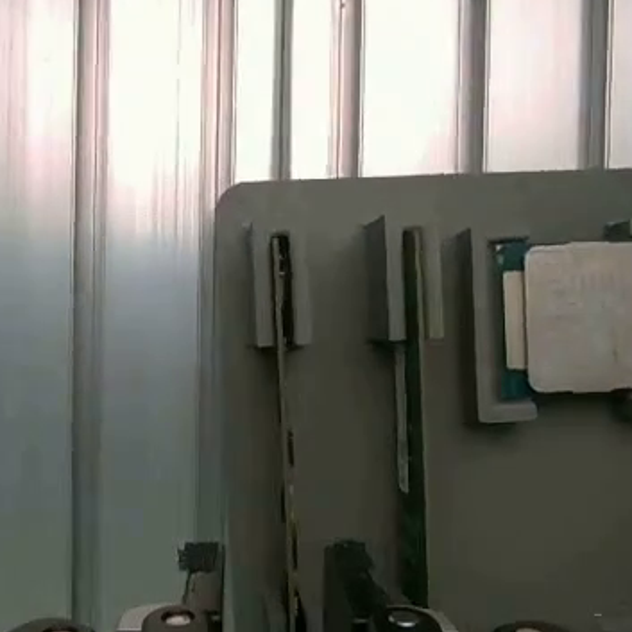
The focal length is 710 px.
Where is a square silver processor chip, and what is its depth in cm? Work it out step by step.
Pixel: (593, 292)
Endpoints: (593, 242), (597, 390)
Size in pixels = √((597 − 593)² + (390 − 242)²) = 148 px
Actual size ≈ 4.3 cm
Depth = focal length × actual size ÷ size in pixels = 710 × 4.3 ÷ 148 = 20.6 cm
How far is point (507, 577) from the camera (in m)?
0.218
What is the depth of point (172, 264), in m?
0.222
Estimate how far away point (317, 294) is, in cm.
21.5
